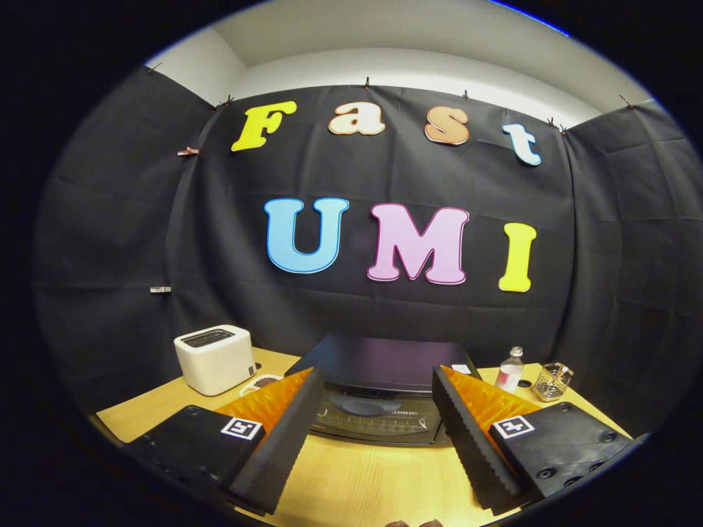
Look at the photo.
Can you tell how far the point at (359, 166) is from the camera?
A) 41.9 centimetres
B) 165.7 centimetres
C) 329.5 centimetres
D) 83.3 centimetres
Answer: D)
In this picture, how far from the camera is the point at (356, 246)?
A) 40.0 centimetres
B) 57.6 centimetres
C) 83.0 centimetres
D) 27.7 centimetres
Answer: C)
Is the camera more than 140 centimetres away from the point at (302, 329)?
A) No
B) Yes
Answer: A)
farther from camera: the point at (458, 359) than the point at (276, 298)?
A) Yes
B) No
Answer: B)
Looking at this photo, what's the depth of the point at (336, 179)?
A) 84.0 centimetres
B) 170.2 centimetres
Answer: A)
